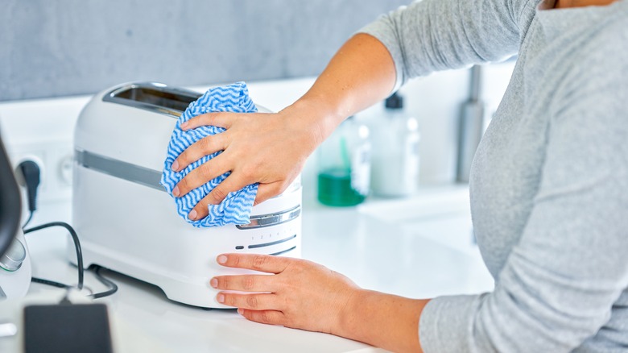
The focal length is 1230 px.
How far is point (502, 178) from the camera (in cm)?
128.5
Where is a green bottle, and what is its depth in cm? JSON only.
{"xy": [344, 165], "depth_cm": 191.6}
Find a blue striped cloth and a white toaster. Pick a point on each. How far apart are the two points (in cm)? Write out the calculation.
Blue striped cloth: at (187, 139), depth ~ 139.3 cm
White toaster: at (145, 205), depth ~ 146.3 cm
Difference across the image ~ 9.6 cm
Depth difference = 146.3 - 139.3 = 7.0 cm
Total distance = sqrt(difference across the image**2 + depth difference**2) = sqrt(9.6**2 + 7.0**2) = 11.9 cm
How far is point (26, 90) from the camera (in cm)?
171.0
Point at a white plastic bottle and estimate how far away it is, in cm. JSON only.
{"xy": [394, 151], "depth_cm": 195.4}
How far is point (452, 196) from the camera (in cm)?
201.6
